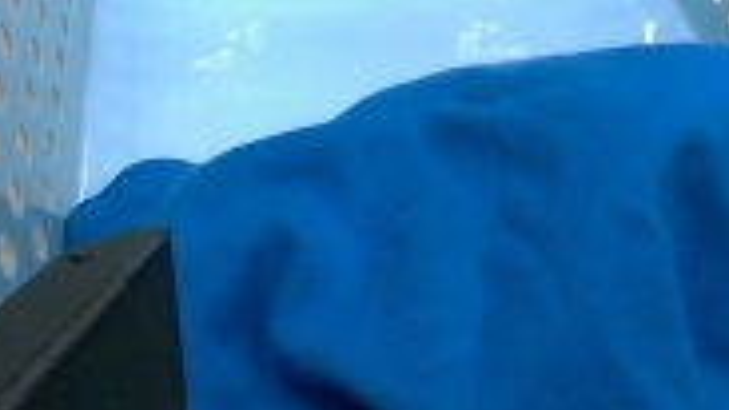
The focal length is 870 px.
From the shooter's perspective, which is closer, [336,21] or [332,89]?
[332,89]

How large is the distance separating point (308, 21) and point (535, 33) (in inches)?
2.90

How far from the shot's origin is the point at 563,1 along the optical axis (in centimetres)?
29.0

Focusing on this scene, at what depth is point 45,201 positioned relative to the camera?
205 mm

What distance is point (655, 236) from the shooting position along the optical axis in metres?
0.12

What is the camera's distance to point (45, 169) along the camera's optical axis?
0.682ft

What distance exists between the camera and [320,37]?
0.906ft

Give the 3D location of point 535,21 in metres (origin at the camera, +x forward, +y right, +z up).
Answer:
(0.284, 0.057, 0.061)

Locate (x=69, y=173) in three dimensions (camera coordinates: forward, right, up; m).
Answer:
(0.229, -0.075, 0.008)

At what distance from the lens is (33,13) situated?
0.701 ft

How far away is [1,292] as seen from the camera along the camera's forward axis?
168 mm

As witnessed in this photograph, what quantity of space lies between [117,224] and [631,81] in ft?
0.39

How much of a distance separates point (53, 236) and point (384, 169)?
98 millimetres

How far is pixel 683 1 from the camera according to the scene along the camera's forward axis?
28.4cm

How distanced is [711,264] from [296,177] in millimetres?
71

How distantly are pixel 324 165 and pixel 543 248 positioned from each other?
43 mm

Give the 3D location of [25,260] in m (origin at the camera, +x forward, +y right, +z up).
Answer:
(0.184, -0.069, -0.012)

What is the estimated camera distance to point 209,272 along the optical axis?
134mm

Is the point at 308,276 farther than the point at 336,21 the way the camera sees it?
No

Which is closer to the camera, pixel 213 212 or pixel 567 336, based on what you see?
pixel 567 336

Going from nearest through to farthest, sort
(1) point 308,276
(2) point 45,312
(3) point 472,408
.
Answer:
(2) point 45,312 < (3) point 472,408 < (1) point 308,276

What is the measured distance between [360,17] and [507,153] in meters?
0.16

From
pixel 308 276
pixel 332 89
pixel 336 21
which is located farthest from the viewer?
pixel 336 21
